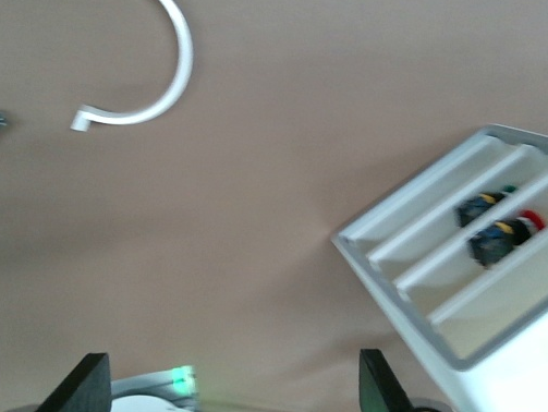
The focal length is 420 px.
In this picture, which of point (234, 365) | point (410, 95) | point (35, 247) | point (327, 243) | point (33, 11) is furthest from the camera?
point (234, 365)

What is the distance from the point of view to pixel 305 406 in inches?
28.88

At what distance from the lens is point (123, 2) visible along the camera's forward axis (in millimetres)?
442

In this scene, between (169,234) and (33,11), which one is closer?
(33,11)

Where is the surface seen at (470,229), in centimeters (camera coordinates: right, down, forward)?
(21.9, 2.6, 47.6)

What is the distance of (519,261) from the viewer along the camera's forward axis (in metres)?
0.41

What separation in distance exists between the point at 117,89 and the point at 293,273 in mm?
345

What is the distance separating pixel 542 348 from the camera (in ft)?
1.17

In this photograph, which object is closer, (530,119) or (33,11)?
(33,11)

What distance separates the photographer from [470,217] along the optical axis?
526mm

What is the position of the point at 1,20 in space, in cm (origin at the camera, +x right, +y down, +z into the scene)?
(-28.0, -19.1, 42.1)

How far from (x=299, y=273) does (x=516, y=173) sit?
31.8 cm

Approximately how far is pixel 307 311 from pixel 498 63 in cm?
44.6

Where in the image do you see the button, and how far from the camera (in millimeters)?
[528, 220], 469 millimeters

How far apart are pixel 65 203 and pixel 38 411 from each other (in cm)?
43.9

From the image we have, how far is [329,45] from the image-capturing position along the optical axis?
1.684 ft

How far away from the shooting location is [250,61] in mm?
497

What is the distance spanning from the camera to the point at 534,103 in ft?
2.02
